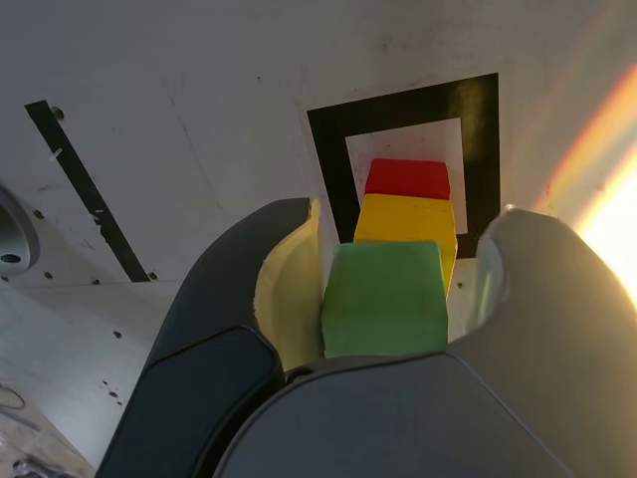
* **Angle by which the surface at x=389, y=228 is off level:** 78 deg
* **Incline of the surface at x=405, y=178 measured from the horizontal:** 90 deg
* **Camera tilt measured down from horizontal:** 54 deg
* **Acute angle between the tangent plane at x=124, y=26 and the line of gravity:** 90 deg
